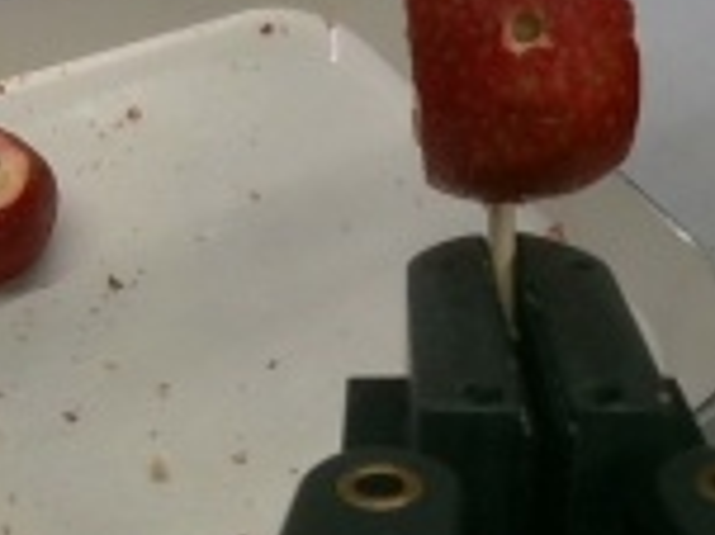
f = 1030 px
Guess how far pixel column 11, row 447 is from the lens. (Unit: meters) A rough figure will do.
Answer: About 0.16 meters
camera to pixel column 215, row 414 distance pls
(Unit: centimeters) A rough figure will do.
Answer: About 17 centimeters
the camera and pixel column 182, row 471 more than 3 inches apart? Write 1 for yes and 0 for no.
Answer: 1
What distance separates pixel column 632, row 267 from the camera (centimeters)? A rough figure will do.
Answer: About 21 centimeters
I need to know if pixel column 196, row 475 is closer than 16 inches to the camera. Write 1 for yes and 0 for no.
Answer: 1
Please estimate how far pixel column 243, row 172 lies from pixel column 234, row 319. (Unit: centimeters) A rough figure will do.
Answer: About 4 centimeters
